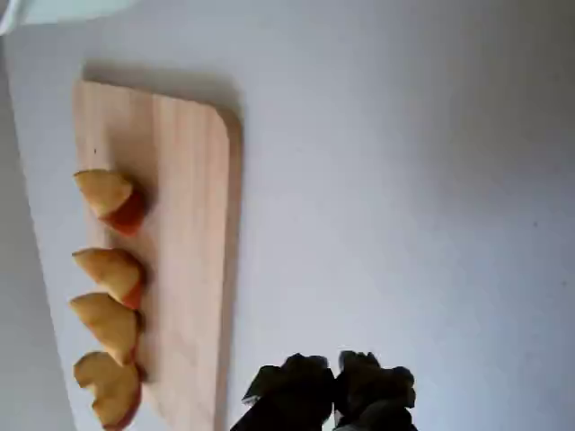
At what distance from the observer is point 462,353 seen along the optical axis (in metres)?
0.110

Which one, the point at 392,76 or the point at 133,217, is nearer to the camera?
the point at 392,76

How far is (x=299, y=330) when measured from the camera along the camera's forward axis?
15.5 cm

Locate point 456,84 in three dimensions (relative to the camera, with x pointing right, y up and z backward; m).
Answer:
(0.057, 0.044, -0.091)

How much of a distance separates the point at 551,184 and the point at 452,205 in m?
0.024

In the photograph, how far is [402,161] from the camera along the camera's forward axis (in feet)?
0.345

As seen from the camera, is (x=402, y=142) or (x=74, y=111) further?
(x=74, y=111)

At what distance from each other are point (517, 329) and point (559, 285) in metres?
0.019

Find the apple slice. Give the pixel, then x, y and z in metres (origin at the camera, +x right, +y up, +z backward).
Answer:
(107,323), at (-0.109, -0.062, -0.220)

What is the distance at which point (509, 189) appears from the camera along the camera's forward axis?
0.294ft

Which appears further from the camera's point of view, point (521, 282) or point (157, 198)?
point (157, 198)

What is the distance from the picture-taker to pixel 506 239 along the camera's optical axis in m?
0.094

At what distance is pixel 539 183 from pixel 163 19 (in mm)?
171

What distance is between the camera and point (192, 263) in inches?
7.06

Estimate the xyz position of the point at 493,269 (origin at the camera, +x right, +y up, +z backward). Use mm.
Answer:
(72, -11, -98)

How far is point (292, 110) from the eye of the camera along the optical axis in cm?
12.5

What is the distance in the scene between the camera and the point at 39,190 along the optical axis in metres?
0.329

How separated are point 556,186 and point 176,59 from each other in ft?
0.531
